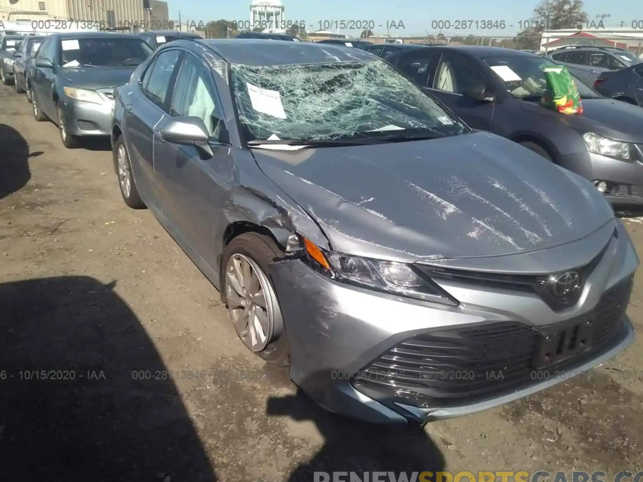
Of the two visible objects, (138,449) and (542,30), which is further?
(542,30)

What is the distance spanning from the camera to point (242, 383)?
289 cm

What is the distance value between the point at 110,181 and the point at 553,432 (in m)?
5.54

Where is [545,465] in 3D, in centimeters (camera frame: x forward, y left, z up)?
(240, -98, -98)

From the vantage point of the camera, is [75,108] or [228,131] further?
[75,108]

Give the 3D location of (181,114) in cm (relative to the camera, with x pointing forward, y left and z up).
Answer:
(376, 97, 88)

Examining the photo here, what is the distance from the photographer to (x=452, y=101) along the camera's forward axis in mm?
6166

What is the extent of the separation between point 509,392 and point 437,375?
1.17 ft

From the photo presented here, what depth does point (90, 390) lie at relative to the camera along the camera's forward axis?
2.80 m

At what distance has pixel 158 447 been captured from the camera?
2449 millimetres

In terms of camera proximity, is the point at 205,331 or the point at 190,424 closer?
the point at 190,424

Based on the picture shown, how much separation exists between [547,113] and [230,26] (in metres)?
43.3

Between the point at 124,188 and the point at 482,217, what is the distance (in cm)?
401

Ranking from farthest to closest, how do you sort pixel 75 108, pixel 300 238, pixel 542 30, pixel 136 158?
1. pixel 542 30
2. pixel 75 108
3. pixel 136 158
4. pixel 300 238

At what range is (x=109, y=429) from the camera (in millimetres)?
2553

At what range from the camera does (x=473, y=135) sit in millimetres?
3471

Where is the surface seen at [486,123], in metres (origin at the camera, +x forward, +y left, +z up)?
(5.73, -1.74, 1.24)

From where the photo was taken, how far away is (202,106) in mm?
3472

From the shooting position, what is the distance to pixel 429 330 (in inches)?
83.7

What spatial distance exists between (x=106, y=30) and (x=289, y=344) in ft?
82.2

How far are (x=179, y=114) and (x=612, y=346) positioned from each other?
3006mm

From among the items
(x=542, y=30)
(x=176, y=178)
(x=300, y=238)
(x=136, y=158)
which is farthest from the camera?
(x=542, y=30)

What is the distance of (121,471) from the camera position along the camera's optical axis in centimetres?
231
